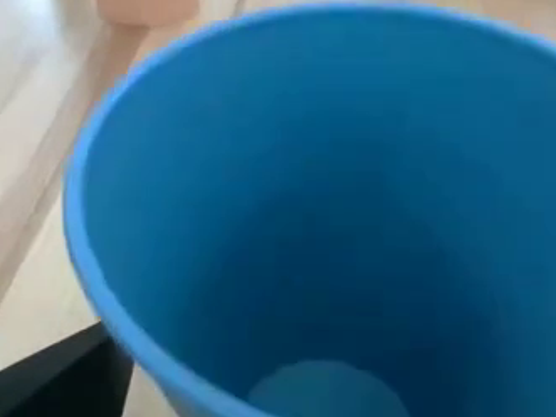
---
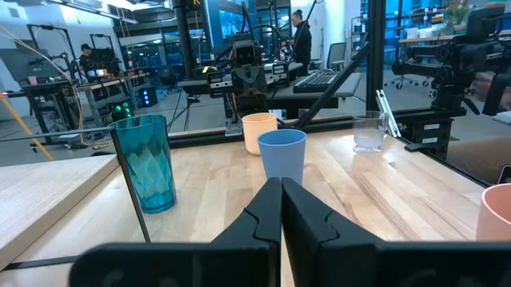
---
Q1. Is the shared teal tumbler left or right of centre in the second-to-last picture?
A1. right

